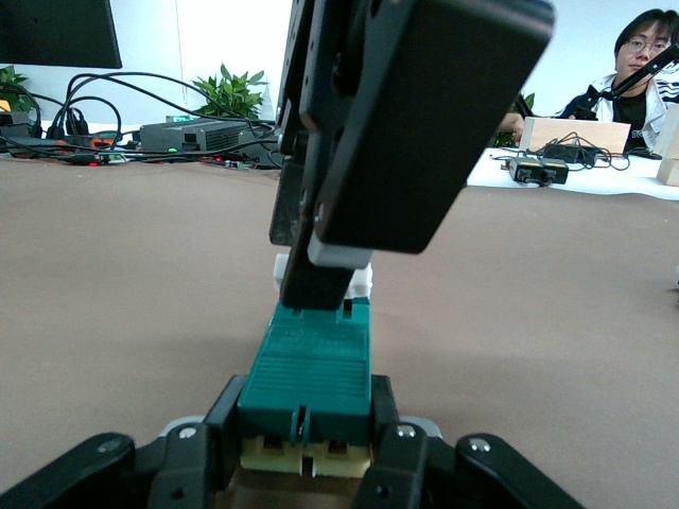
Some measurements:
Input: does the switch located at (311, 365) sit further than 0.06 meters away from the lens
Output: yep
